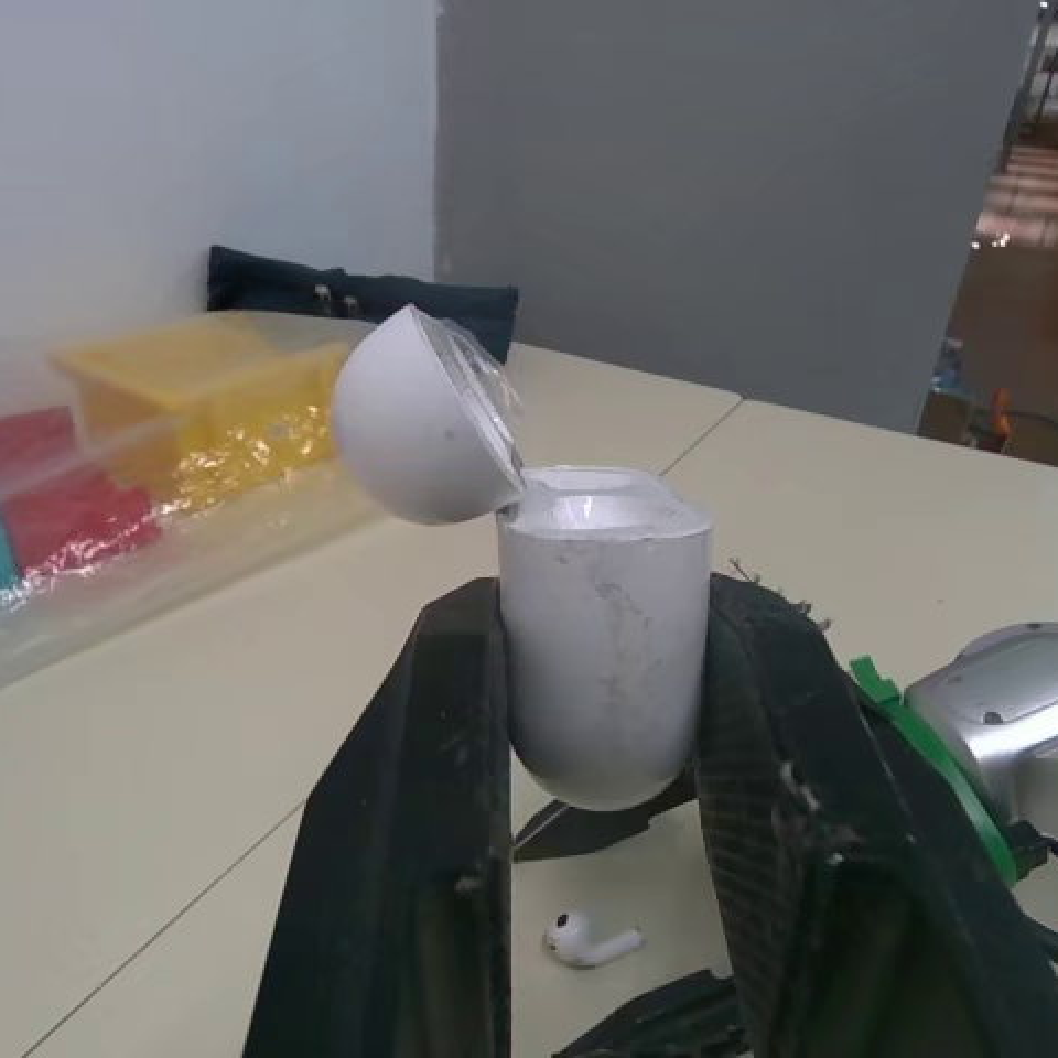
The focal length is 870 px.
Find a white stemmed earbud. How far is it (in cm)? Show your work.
Position in the image: (571, 942)
Edges: (548, 931), (626, 954)
Size in the image = sqrt((626 - 548)^2 + (954 - 931)^2) = 81 px
Real size ≈ 2.6 cm
Depth = focal length * real size / size in the image = 870 * 2.6 / 81 = 27.9 cm
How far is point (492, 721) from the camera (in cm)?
7.1
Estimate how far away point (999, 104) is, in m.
0.70
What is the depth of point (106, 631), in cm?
40.5
